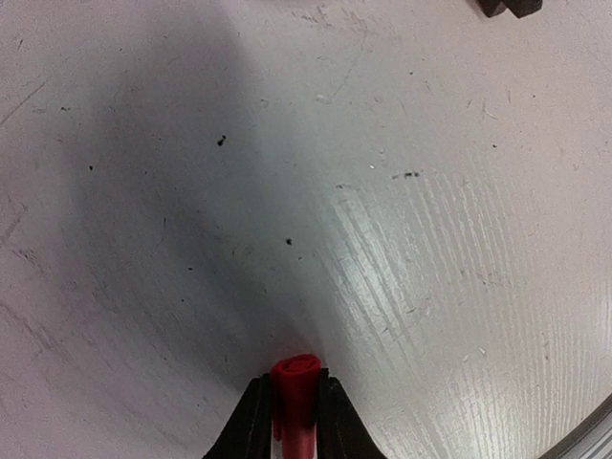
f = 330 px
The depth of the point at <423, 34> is 8 cm.
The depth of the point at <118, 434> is 10 cm.
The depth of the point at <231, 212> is 9 cm.
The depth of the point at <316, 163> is 9 cm.
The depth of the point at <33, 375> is 9 cm.
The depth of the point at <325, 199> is 9 cm.
